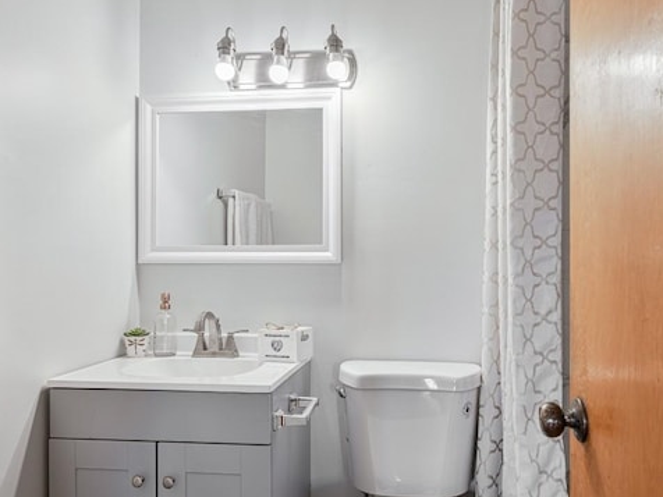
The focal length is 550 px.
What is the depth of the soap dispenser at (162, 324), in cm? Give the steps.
Edges: (164, 291), (164, 356)
Physical size ≈ 22.8 cm
Size in pixels = 356 - 291 = 65 px
Distance from the camera = focal length × physical size / size in pixels = 550 × 22.8 / 65 = 192.9 cm
